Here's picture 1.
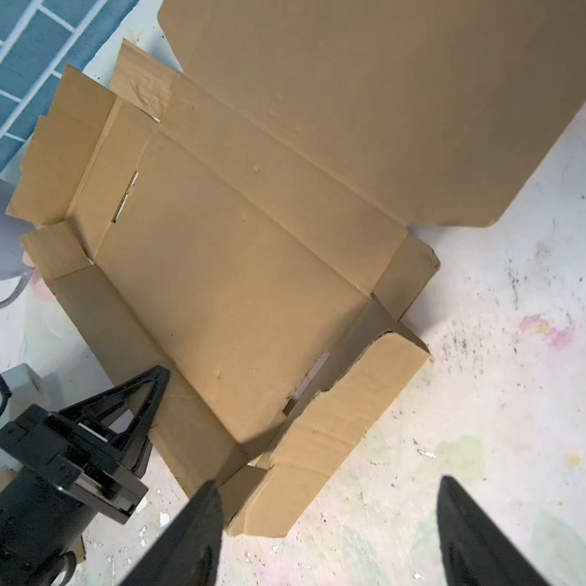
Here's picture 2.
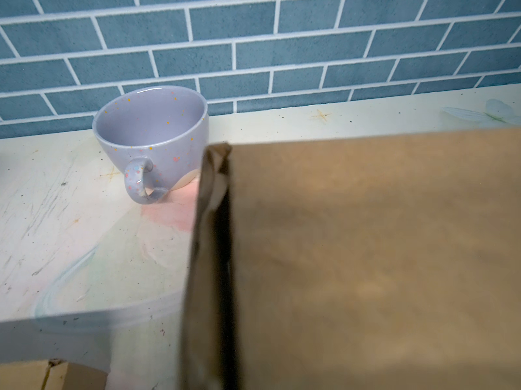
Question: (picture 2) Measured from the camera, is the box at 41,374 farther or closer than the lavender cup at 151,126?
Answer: closer

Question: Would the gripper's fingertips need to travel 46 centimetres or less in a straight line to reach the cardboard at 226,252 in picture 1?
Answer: yes

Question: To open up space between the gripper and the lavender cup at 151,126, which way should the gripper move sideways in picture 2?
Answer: right

